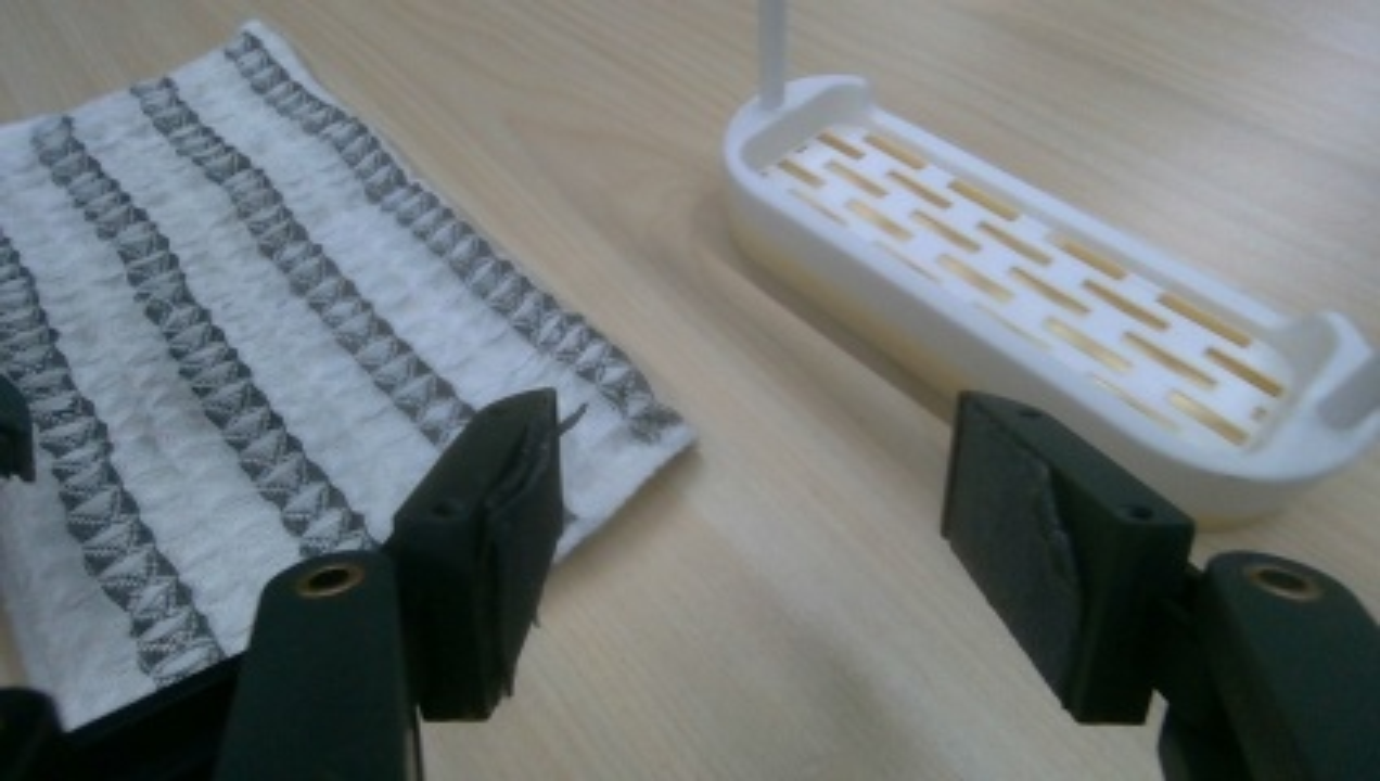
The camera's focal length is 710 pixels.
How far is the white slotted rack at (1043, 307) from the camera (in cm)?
16.5
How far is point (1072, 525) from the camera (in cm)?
7.4
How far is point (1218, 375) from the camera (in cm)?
16.0
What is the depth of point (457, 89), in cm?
26.0
